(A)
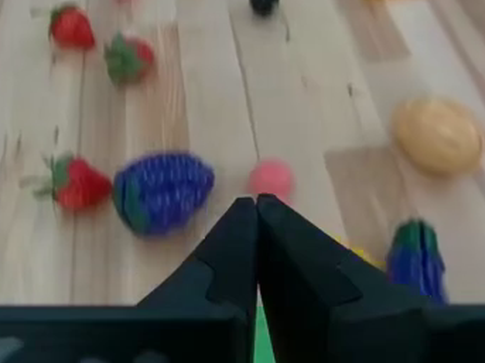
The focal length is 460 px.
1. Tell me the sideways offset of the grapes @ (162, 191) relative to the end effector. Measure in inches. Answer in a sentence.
The off-center distance of the grapes @ (162, 191) from the gripper centerline is 1.4 inches to the left.
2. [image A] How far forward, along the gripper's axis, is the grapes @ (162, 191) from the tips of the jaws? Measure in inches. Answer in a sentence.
Only counting the approach direction, the grapes @ (162, 191) are forward of the fingertip plane by 5.0 inches.
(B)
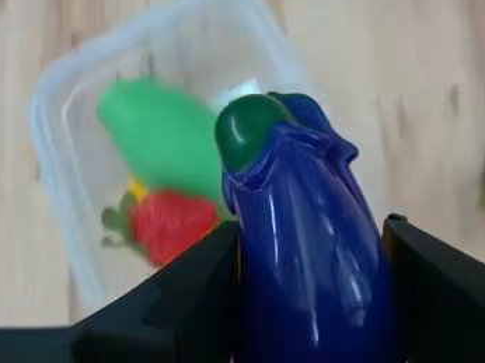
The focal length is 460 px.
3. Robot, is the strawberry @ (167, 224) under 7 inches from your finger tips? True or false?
True.
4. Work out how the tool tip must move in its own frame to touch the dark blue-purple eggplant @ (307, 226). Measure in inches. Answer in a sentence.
Relative to the jaws and in their own frame, the dark blue-purple eggplant @ (307, 226) is 0.1 inches to the left, 0.6 inches up and 0.9 inches back.
